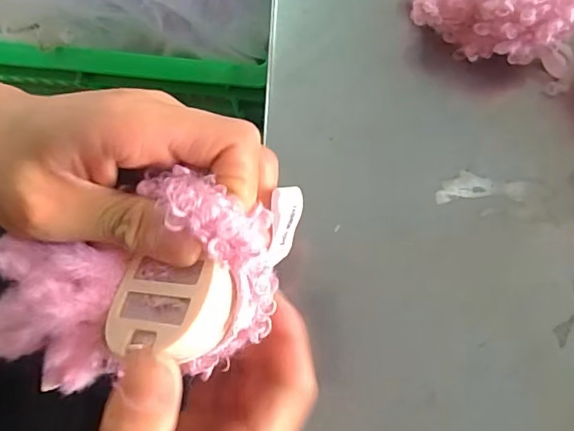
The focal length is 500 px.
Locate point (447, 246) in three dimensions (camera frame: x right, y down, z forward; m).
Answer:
(0.092, 0.018, 0.279)

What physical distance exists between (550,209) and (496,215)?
0.034 metres

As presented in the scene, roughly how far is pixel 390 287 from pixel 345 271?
0.027 m

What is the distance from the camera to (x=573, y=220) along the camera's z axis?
0.280m

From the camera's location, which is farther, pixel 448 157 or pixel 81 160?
pixel 448 157

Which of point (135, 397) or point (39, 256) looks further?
point (39, 256)

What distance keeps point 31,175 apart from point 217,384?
128mm

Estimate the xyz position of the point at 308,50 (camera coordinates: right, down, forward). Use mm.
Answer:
(14, -104, 308)

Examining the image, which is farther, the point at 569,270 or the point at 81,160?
the point at 569,270

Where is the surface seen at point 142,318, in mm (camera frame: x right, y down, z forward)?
(-53, 38, 193)

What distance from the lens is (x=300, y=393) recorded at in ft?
0.702

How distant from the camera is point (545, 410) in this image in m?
0.259

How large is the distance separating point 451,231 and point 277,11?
17.6 centimetres

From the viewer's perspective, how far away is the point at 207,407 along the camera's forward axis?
24.9 centimetres

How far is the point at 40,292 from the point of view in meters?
0.201

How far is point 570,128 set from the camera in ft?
0.948

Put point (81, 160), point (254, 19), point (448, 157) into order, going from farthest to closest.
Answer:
point (254, 19)
point (448, 157)
point (81, 160)

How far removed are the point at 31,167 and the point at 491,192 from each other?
0.233m

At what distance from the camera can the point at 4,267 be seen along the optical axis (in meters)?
0.208

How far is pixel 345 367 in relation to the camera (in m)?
0.267

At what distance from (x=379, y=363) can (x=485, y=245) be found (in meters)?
0.090

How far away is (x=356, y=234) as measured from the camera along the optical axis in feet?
0.935

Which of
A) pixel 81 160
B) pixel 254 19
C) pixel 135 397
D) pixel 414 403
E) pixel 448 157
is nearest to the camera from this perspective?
pixel 135 397
